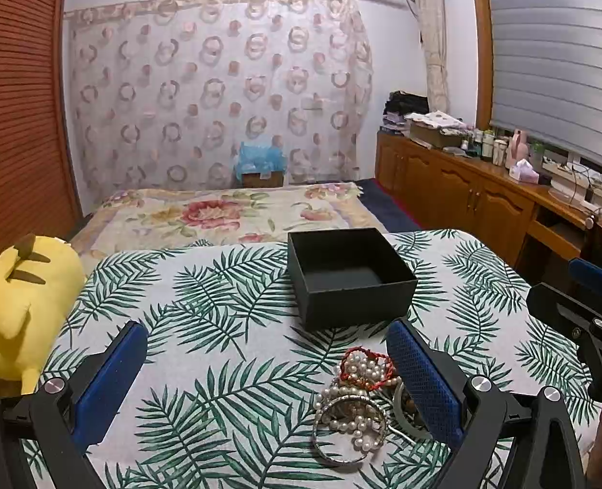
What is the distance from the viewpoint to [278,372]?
0.27 m

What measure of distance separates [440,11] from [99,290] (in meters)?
2.61

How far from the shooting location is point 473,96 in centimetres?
167.7

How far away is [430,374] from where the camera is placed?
0.259 ft

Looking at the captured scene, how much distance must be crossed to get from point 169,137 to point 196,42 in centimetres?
74.3

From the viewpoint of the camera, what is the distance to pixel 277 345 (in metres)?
0.30

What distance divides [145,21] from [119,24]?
0.20 metres

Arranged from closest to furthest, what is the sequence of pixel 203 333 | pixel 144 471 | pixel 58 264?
pixel 144 471 → pixel 203 333 → pixel 58 264

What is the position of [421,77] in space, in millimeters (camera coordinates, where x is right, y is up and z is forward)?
(1080, 1412, 2124)

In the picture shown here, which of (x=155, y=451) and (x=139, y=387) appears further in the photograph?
(x=139, y=387)

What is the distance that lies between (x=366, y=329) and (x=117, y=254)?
0.39 m

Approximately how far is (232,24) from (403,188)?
1.74m

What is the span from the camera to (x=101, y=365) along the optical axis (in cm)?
7.1

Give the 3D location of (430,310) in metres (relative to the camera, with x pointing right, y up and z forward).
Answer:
(0.168, -0.084, 0.348)

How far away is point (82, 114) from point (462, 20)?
2938 millimetres

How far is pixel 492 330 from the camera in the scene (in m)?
0.31

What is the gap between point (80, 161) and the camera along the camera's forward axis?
5.810 ft

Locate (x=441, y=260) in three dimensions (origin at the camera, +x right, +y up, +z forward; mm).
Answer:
(232, -27, 451)

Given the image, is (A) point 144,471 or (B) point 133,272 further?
(B) point 133,272

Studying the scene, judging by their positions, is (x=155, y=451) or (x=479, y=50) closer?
(x=155, y=451)

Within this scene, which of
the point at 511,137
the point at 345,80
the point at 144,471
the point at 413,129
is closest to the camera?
the point at 144,471

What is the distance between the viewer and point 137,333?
0.10 meters

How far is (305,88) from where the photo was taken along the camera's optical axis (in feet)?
6.59
